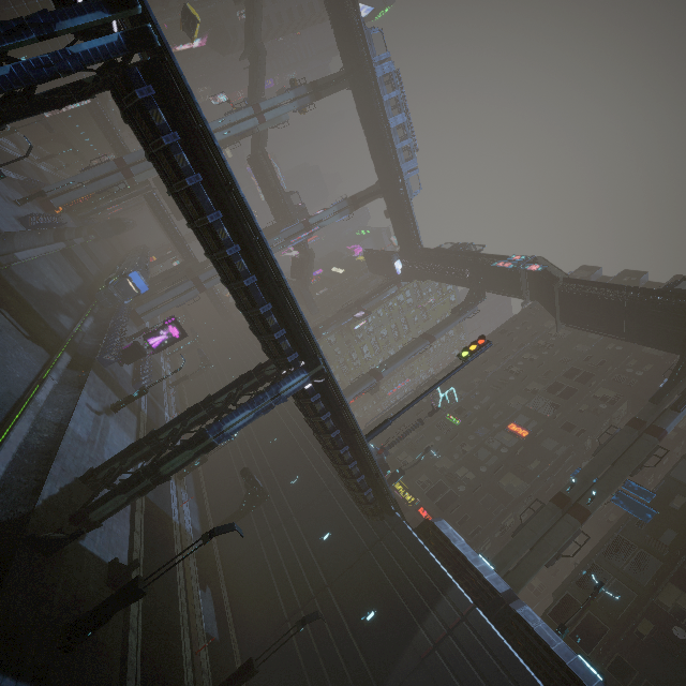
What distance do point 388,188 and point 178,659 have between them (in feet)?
180

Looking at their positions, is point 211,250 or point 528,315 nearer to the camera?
point 211,250

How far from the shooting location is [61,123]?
5544 centimetres

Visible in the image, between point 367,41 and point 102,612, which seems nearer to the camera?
point 102,612

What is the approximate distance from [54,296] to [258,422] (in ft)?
70.5

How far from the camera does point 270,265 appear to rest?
48.8 feet

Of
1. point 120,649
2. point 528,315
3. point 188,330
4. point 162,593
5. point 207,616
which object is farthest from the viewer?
point 188,330

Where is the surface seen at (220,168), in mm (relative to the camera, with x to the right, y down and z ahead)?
(-4666, -6621, 13039)

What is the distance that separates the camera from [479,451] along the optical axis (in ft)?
117

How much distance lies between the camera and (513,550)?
22469mm

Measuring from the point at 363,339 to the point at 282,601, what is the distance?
59122 mm

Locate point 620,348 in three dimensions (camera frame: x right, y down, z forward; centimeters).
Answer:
(3186, 68, 3944)

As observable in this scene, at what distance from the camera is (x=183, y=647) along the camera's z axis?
1543cm

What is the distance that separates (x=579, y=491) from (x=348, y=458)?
17.1 metres

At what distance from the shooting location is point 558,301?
115 feet

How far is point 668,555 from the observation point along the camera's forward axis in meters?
23.5

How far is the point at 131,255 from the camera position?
63156 mm

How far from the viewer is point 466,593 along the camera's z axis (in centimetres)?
1822

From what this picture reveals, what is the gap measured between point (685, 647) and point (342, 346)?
199ft

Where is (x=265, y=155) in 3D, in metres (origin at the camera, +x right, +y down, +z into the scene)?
(-12.93, -31.12, 57.06)

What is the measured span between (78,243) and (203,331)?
83.3ft

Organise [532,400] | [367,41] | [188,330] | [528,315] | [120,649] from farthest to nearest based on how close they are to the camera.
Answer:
1. [188,330]
2. [528,315]
3. [367,41]
4. [532,400]
5. [120,649]

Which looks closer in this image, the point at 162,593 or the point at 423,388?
the point at 162,593
